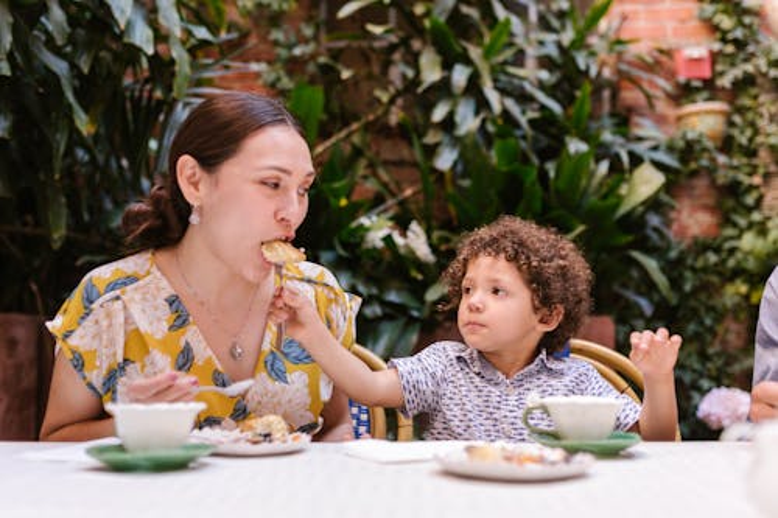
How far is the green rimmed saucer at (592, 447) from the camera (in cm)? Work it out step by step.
Opposite edges: (535, 440), (640, 440)
Physical span ≈ 14.7 cm
Apparent span = 640 − 535 = 105 px
Focal length ≈ 850 px
Depth = focal length × physical span / apparent span = 850 × 14.7 / 105 = 119.0 cm
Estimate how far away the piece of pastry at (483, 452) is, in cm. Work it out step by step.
Opposite edges: (465, 453), (500, 453)
Physical span ≈ 3.9 cm
Apparent span = 500 − 465 = 35 px
Depth = focal length × physical span / apparent span = 850 × 3.9 / 35 = 94.7 cm
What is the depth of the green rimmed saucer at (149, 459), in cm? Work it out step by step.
Opposite edges: (87, 454), (211, 453)
Physical span ≈ 14.8 cm
Apparent span = √((211 − 87)² + (454 − 453)²) = 124 px
Depth = focal length × physical span / apparent span = 850 × 14.8 / 124 = 101.5 cm
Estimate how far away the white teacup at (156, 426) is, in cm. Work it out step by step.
Opposite edges: (106, 408), (205, 407)
Physical span ≈ 12.3 cm
Apparent span = √((205 − 106)² + (408 − 407)²) = 99 px
Depth = focal length × physical span / apparent span = 850 × 12.3 / 99 = 105.6 cm
